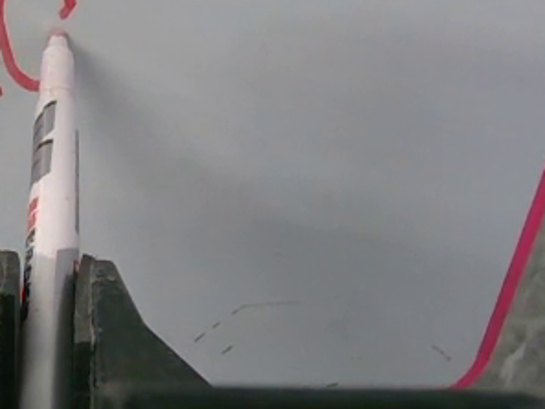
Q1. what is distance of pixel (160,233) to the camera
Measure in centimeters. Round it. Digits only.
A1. 25

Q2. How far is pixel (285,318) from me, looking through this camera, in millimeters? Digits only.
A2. 290

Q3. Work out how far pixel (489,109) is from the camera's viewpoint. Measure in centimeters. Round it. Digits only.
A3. 26

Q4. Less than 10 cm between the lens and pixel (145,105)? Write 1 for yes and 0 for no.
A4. 0

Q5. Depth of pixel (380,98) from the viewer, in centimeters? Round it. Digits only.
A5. 24

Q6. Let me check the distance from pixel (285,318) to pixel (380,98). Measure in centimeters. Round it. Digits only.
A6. 9

